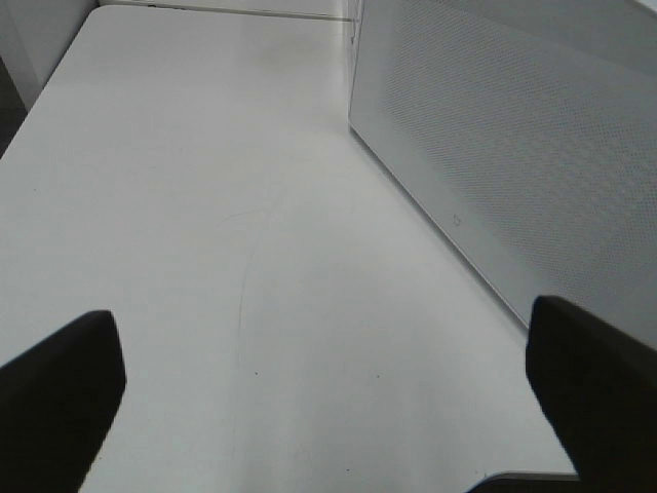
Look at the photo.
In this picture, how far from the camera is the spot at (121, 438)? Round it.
Its depth is about 35 cm.

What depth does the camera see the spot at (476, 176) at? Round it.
Approximately 40 cm.

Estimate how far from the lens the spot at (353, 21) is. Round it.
That's 64 cm.

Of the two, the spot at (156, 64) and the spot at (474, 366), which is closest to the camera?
Pretty sure it's the spot at (474, 366).

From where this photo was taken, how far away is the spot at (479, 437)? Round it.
Roughly 36 cm.

